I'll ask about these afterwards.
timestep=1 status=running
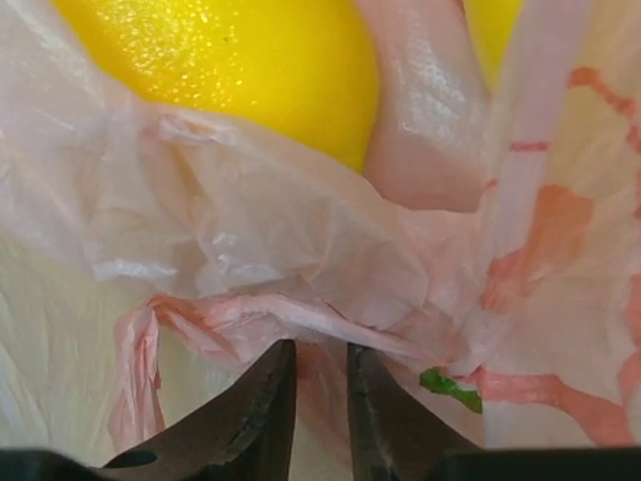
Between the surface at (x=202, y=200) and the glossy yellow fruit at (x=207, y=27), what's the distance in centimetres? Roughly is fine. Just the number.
4
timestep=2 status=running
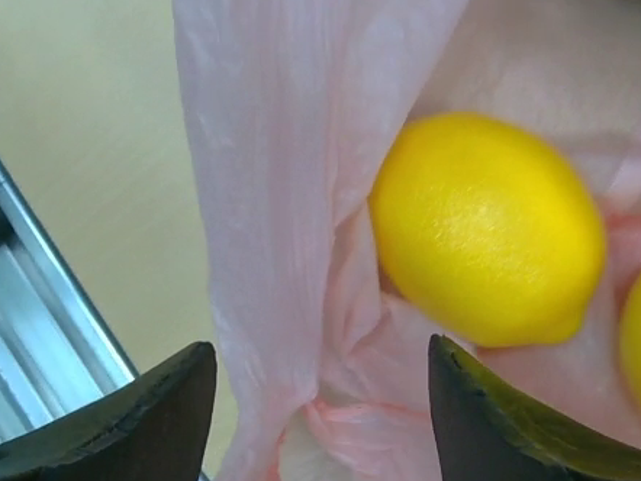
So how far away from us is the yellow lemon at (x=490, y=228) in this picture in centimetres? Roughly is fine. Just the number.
18
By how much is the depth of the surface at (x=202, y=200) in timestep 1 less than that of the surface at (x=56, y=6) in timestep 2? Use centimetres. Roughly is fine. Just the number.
11
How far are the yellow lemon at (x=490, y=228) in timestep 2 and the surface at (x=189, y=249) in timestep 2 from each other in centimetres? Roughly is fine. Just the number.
13
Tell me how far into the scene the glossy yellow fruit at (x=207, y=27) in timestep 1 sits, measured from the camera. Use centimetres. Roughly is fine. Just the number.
13
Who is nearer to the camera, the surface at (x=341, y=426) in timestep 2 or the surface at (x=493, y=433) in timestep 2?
surface at (x=493, y=433) in timestep 2
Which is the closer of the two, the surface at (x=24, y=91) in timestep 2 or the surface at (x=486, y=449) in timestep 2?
surface at (x=486, y=449) in timestep 2
